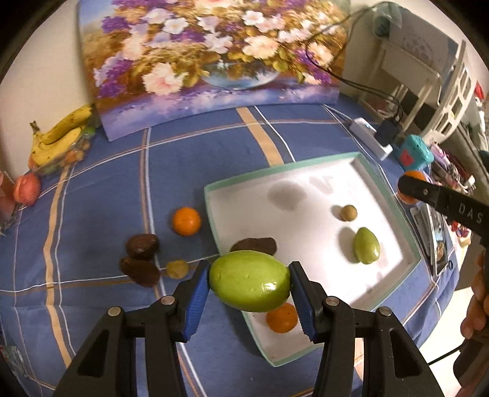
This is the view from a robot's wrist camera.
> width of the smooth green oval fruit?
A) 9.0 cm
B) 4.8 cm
B
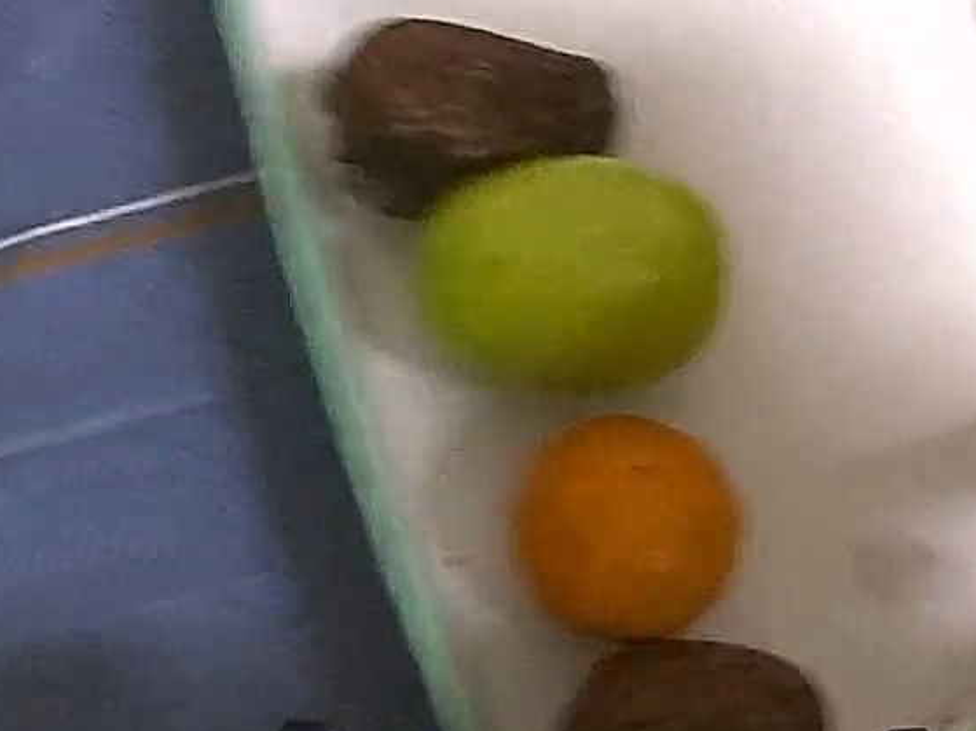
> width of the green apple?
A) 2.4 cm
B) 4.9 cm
B
